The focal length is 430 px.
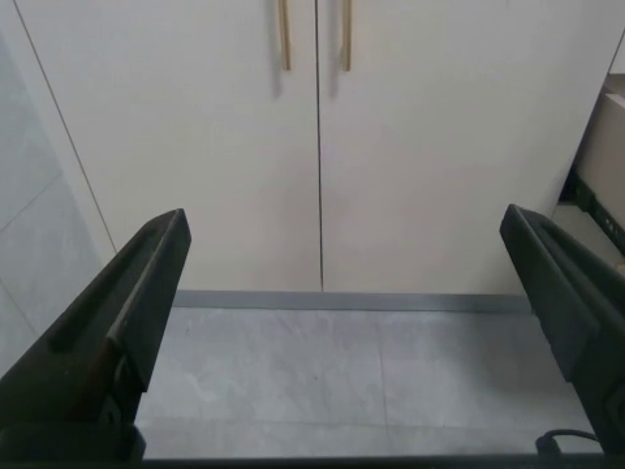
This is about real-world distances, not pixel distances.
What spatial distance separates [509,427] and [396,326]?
0.272m

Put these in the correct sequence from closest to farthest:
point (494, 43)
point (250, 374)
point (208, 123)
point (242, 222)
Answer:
point (494, 43) < point (208, 123) < point (242, 222) < point (250, 374)

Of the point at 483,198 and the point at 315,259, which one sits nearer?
the point at 483,198

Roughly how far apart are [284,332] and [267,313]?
0.196 feet

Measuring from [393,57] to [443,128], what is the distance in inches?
4.90

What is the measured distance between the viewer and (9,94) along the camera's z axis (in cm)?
56.6

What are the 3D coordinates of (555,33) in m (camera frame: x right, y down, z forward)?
(0.298, -0.247, 0.523)

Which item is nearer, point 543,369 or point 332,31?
point 332,31

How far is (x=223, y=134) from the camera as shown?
627 mm

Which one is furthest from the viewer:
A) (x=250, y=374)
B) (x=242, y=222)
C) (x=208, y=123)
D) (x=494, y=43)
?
(x=250, y=374)

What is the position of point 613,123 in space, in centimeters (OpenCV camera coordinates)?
(39.9, -14.7, 56.1)

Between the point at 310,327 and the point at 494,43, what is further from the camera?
the point at 310,327

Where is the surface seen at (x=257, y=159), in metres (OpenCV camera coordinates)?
(-0.084, -0.113, 0.652)

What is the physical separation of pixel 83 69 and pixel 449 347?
78.3cm

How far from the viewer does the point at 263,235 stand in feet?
2.435

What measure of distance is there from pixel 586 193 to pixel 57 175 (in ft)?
2.606

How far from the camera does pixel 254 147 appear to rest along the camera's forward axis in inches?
25.15

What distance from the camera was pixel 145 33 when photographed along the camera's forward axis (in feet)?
1.784

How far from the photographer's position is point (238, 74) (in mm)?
572

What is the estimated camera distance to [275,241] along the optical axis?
753 millimetres

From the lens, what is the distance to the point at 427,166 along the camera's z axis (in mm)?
647

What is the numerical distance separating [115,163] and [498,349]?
77.5 centimetres

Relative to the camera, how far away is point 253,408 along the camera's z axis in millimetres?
772
